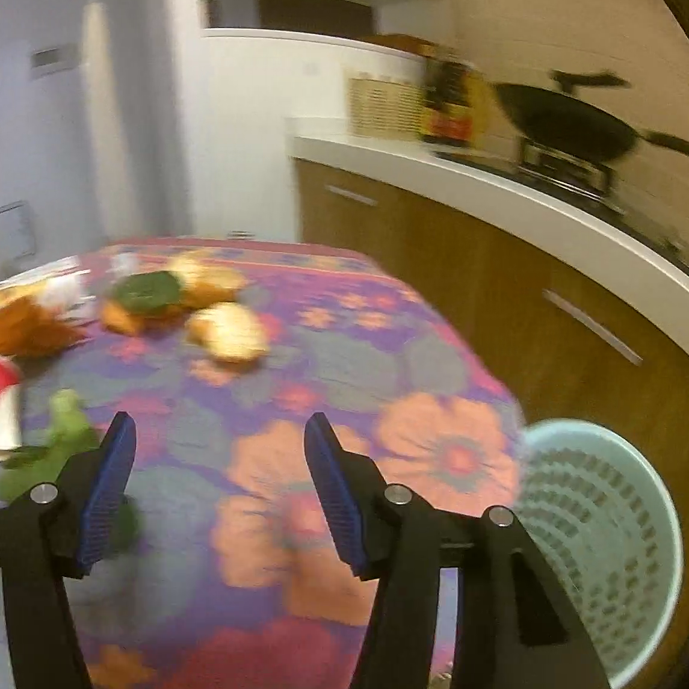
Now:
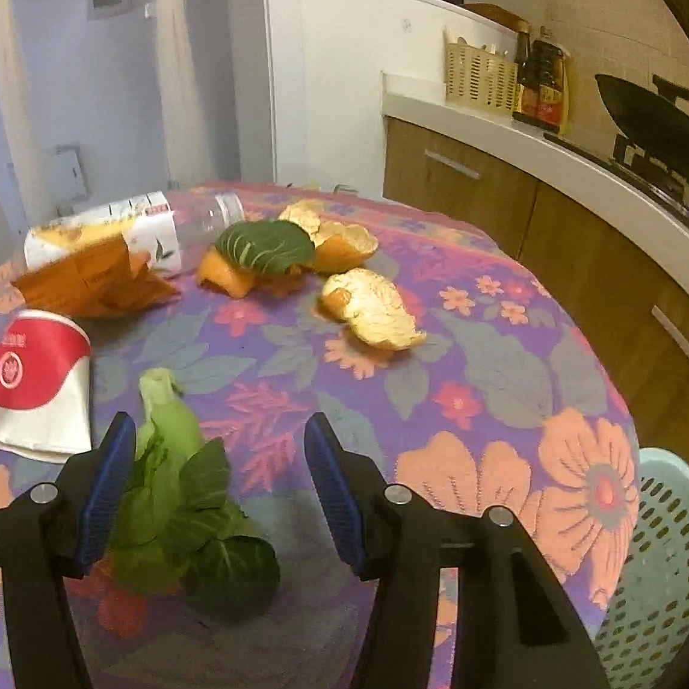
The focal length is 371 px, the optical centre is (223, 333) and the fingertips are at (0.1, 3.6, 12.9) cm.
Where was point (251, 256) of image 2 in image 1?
[135, 302]
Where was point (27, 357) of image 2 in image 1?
out of view
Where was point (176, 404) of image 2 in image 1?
[76, 414]
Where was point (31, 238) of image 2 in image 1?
out of view
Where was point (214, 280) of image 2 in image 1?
[112, 323]
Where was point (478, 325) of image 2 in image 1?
[332, 334]
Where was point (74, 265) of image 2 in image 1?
[6, 318]
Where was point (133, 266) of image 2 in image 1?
[45, 317]
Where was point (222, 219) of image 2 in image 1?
[122, 273]
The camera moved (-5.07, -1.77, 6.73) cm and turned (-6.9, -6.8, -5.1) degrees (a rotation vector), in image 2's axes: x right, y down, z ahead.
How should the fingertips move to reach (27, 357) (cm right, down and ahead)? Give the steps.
Same point in image 1: out of view, so can't triangulate
Depth by eye ≈ 18.2 cm
Right of the camera ≈ -10.7 cm
Down from the camera ≈ 1.3 cm
From the fingertips = (right, down, depth) - fingertips = (-10.7, 1.3, 18.2) - (0.1, 3.6, 12.9) = (-10.8, -2.3, 5.3) cm
Would closing now pinch that exact spot? no
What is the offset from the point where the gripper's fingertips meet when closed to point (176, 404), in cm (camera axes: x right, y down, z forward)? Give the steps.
Same point in image 1: (76, 414)
Lens distortion: too large to triangulate
Depth by eye ≈ 17.3 cm
Right of the camera = (x - centre x) × depth / focal length = (176 - 223) × 17.3 / 371 = -2.2 cm
Down from the camera = (y - centre y) × depth / focal length = (404 - 333) × 17.3 / 371 = 3.3 cm
From the fingertips = (right, down, depth) - fingertips = (-2.2, 3.3, 17.3) - (0.1, 3.6, 12.9) = (-2.3, -0.3, 4.4) cm
Would closing now pinch that exact spot? no
